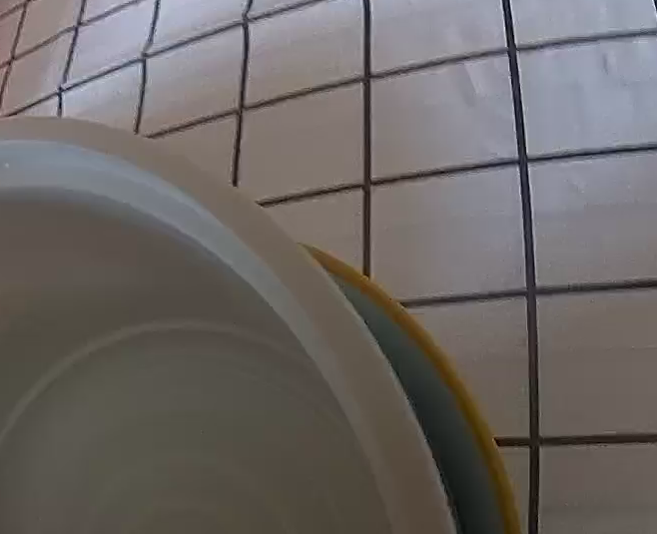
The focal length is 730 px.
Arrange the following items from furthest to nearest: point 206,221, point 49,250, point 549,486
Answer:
1. point 549,486
2. point 49,250
3. point 206,221

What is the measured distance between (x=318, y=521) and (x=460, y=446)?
0.112 feet

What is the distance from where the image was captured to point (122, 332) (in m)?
0.131

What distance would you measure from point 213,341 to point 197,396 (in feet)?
0.035

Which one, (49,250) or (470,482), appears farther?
(49,250)

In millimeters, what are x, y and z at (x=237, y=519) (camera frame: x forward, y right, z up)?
(122, -16, -43)

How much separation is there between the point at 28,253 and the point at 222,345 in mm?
36

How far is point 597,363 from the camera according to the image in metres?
0.180

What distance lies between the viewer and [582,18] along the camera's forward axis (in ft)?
0.699

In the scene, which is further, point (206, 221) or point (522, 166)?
point (522, 166)

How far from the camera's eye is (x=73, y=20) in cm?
33.1

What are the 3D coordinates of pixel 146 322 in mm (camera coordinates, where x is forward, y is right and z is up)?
(129, -32, -9)

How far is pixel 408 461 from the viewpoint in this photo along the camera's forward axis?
0.066m

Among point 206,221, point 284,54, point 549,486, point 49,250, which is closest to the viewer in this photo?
point 206,221

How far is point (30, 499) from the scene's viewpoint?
0.454 feet

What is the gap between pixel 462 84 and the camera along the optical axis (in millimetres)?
224

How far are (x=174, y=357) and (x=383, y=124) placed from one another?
0.418 feet

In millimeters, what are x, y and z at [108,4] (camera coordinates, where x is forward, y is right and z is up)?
(321, -97, 124)

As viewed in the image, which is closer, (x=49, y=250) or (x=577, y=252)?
(x=49, y=250)

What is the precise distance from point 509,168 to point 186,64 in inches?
5.41

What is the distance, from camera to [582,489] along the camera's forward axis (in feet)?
0.560

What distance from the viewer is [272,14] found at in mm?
270

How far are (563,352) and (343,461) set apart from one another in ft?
0.304
